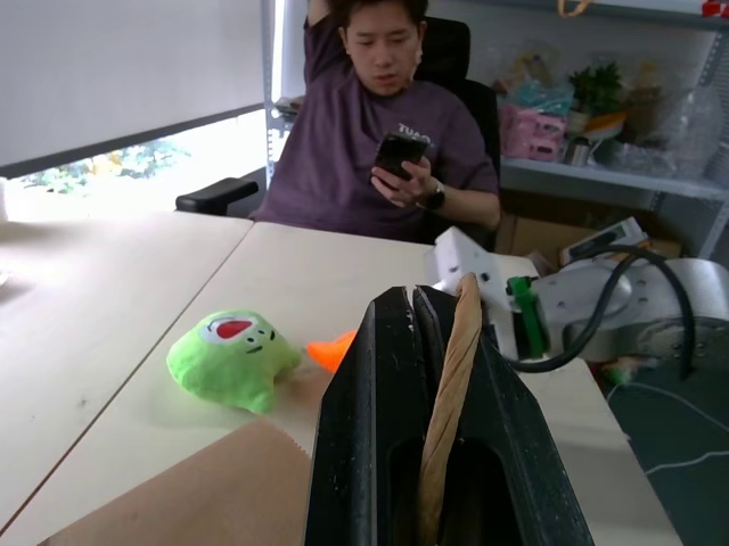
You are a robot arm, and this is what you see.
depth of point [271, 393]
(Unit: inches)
Close to 13.0 inches.
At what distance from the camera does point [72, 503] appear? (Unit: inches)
10.4 inches or so.
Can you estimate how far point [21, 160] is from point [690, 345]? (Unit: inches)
That's roughly 43.4 inches.
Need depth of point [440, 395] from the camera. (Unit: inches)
Roughly 2.4 inches.
